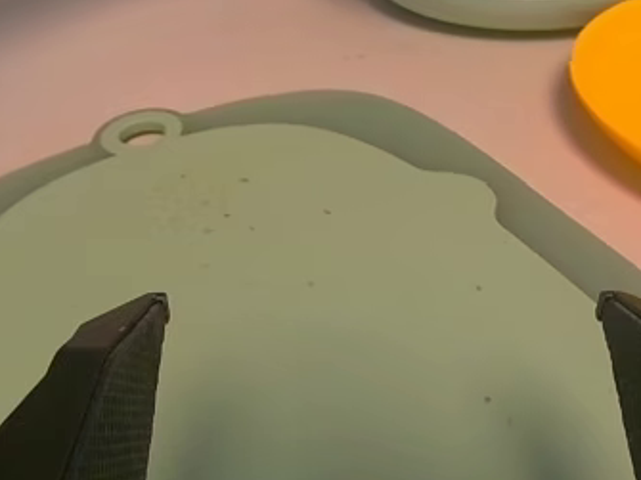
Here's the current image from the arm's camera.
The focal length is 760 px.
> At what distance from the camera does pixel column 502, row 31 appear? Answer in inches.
15 inches
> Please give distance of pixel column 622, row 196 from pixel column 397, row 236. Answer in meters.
0.08 meters
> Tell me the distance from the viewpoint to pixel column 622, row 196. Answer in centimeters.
26 centimeters
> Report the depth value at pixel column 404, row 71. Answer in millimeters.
346 millimeters
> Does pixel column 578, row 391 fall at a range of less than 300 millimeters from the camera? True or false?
True
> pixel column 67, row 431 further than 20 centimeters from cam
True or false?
False
